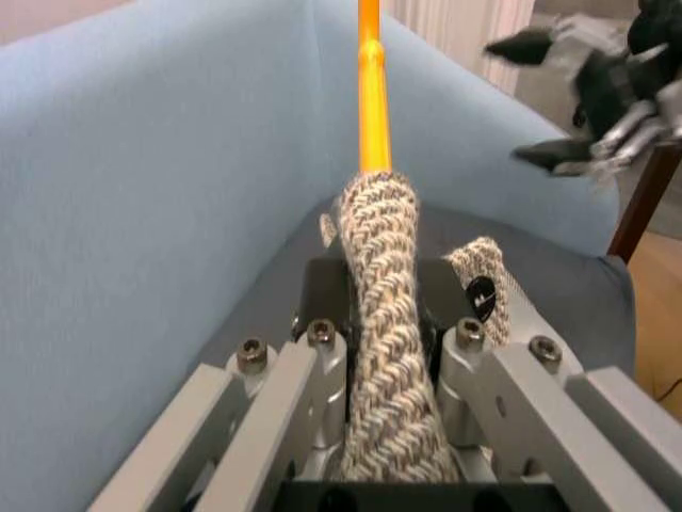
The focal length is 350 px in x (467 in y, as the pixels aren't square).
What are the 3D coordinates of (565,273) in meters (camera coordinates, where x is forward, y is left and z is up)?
(0.593, -0.395, -0.019)

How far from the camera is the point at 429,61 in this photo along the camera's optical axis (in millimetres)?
620

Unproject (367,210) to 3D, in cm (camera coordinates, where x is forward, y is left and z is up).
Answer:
(12.6, -1.1, 1.3)

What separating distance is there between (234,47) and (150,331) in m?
0.354

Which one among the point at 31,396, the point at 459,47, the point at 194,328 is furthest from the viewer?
the point at 459,47

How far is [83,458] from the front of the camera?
45.5 centimetres

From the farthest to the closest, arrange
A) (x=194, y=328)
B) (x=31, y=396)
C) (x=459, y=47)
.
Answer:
(x=459, y=47) > (x=194, y=328) > (x=31, y=396)

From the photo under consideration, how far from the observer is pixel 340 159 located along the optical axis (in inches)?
30.86

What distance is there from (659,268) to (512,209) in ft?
2.844

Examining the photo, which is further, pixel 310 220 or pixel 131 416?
pixel 310 220

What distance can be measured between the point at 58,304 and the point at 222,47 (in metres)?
0.346

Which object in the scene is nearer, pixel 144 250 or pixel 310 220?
pixel 144 250

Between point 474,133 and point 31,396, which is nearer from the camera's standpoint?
point 31,396

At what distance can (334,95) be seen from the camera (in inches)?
28.50

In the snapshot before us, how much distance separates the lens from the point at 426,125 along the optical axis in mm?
652

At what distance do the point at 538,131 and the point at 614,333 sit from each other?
26.6 cm

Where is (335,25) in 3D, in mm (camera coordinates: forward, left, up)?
(664, 5, 339)

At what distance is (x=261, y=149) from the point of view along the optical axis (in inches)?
25.01

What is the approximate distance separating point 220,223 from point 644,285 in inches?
49.86

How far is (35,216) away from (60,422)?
0.196m

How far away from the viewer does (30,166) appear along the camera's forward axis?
35.2cm

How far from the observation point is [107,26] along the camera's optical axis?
0.421 metres

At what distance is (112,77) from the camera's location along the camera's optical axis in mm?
409
